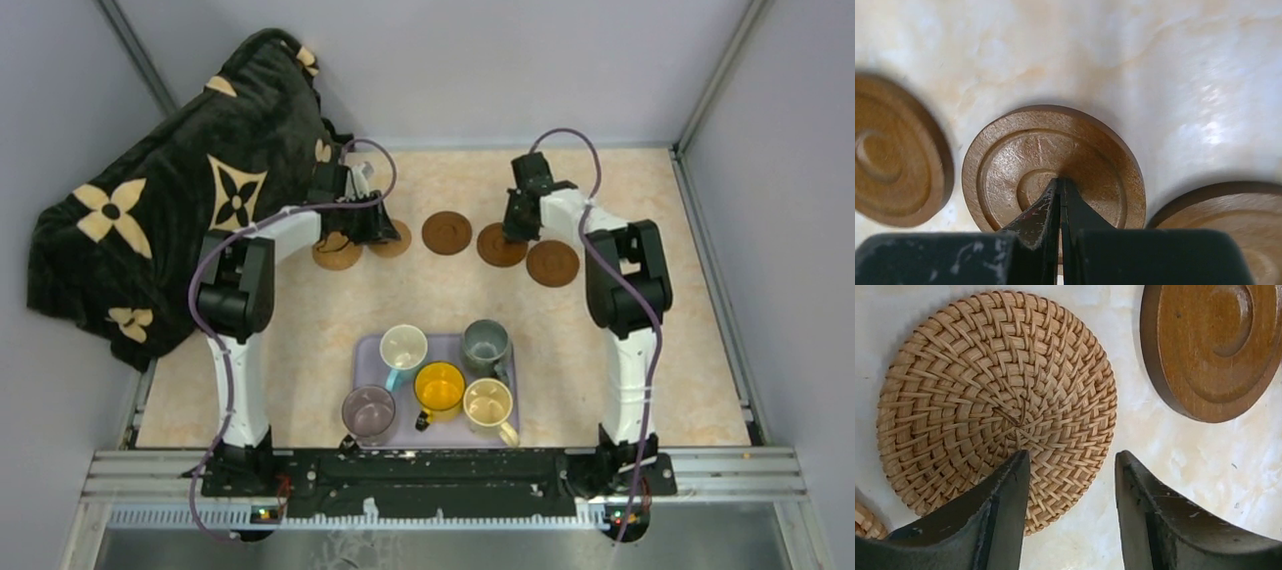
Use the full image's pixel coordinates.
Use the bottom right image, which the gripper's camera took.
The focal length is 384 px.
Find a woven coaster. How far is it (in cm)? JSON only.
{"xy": [997, 405], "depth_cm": 14.4}
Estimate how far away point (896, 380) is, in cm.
12.5
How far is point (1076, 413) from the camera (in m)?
0.163
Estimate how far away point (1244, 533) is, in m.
0.071
